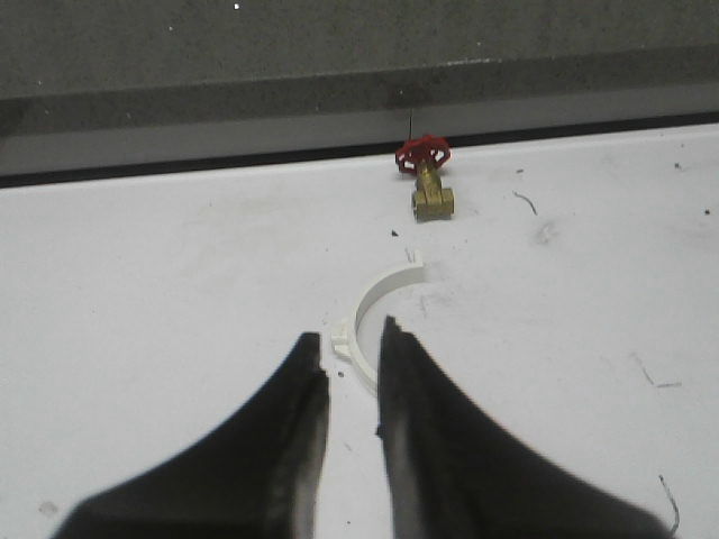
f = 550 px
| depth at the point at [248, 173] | 21.1 inches |
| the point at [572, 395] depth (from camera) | 14.5 inches |
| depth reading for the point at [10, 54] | 20.0 inches |
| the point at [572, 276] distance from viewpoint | 17.2 inches |
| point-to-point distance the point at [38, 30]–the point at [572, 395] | 21.0 inches |
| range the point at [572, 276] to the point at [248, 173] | 12.1 inches |
